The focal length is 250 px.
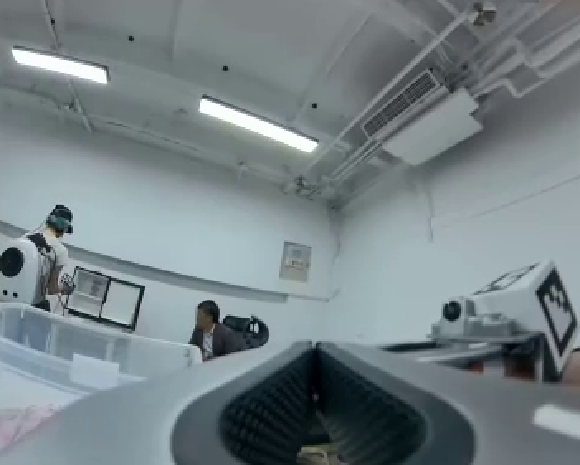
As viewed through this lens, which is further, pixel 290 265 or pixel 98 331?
pixel 290 265

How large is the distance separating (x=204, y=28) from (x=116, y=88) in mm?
1404

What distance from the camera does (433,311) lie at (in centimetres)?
204.7

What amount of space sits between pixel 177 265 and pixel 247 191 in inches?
54.59

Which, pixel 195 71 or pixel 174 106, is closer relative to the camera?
pixel 195 71

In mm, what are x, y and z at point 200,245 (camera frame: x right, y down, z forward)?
(-1146, 176, 3129)

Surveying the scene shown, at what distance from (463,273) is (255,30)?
281.4 centimetres

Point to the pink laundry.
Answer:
[19, 422]

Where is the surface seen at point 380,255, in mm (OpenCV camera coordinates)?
(1094, 288, 2890)

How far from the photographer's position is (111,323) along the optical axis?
6.918 feet

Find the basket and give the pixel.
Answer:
[38,333]

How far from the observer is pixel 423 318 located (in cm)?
212.4

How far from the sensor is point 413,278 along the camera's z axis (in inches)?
92.64

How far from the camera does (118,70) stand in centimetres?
199.7

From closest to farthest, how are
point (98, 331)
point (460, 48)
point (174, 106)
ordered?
point (98, 331)
point (460, 48)
point (174, 106)

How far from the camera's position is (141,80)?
6.946ft

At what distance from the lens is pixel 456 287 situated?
6.218 ft

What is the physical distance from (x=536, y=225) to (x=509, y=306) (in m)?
2.06

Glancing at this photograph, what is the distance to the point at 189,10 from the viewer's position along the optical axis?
1.61m
